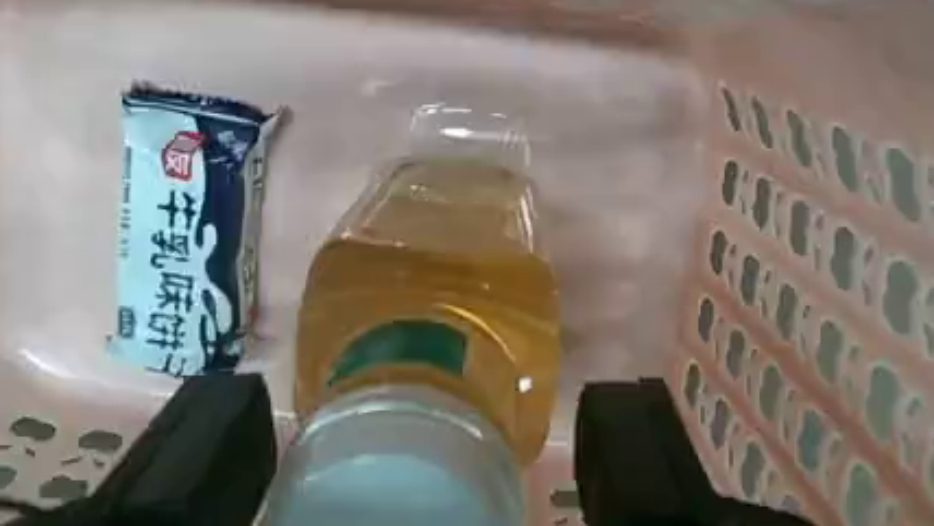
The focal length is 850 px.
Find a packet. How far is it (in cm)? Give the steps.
Position in the image: (190, 147)
Edge pixels: (166, 372), (203, 95)
Size in pixels = sqrt((203 - 166)**2 + (372 - 95)**2) = 279 px
Real size ~ 8.9 cm
Depth = focal length * real size / size in pixels = 850 * 8.9 / 279 = 27.1 cm
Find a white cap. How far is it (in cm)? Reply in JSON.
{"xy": [396, 507], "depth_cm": 11.6}
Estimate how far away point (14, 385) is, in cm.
28.2
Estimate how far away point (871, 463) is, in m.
0.168
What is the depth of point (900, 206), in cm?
16.2
